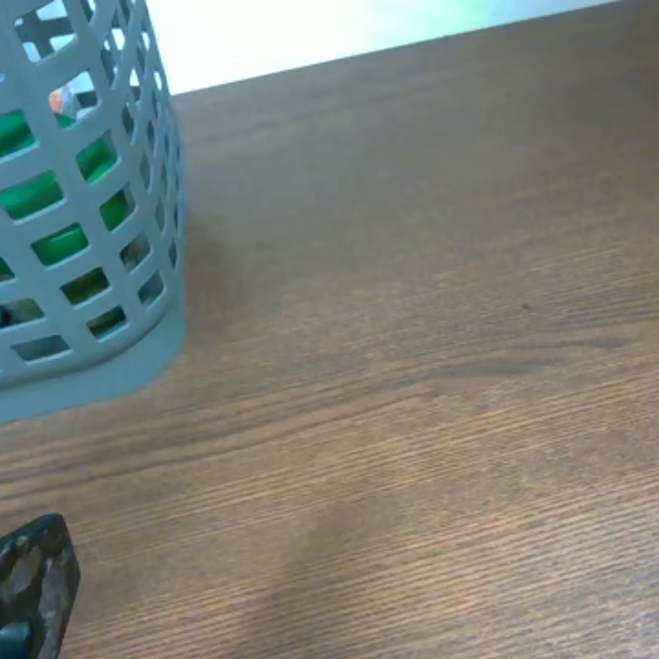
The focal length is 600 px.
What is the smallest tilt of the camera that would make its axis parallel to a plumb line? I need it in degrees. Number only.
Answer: 45
